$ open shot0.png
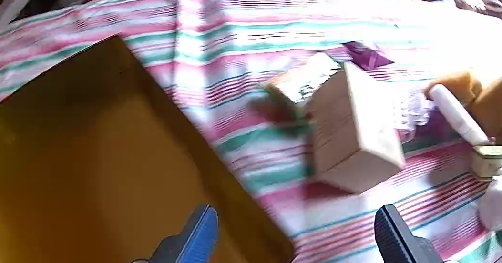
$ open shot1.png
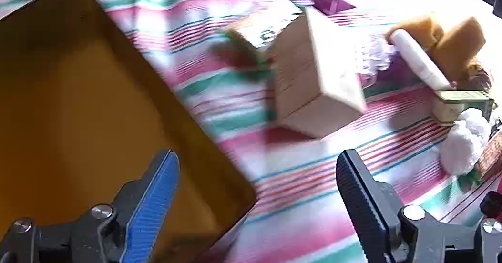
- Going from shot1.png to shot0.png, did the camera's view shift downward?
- no
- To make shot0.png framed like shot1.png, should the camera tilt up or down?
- down
